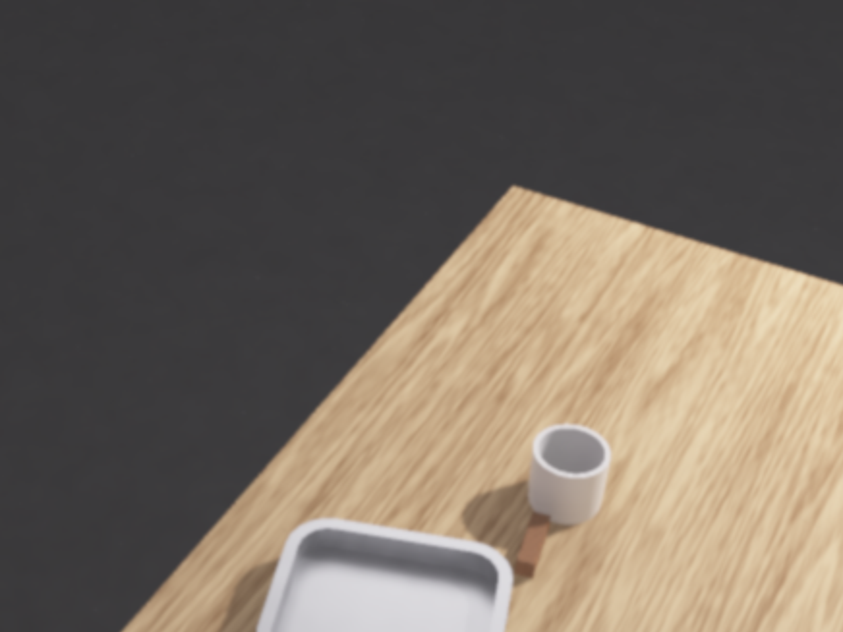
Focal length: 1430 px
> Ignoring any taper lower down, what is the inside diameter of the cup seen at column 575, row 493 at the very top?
About 4.9 cm
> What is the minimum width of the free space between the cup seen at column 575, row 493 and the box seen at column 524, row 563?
About 0.8 cm
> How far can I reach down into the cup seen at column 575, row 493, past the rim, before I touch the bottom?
About 4.6 cm
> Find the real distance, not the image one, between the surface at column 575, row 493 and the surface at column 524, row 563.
About 6.6 cm
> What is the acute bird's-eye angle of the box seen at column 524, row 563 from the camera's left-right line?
About 73°
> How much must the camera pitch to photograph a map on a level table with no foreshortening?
About 52°
